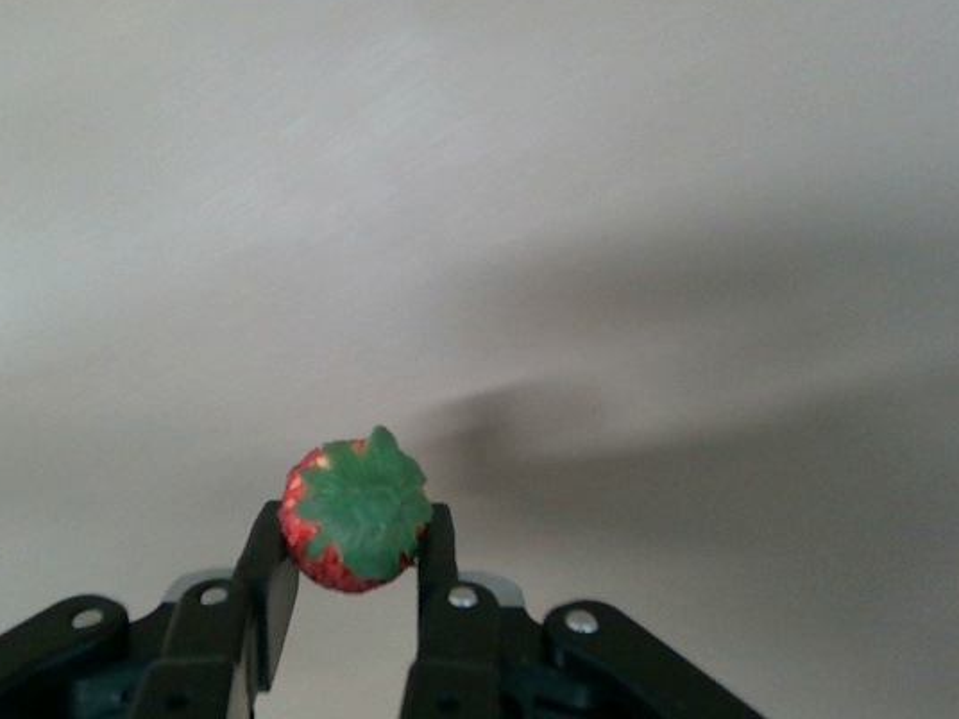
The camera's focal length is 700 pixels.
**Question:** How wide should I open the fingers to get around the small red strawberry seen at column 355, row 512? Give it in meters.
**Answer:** It measures about 0.031 m.

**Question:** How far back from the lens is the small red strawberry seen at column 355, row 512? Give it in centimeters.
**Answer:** It's about 14.1 cm away.

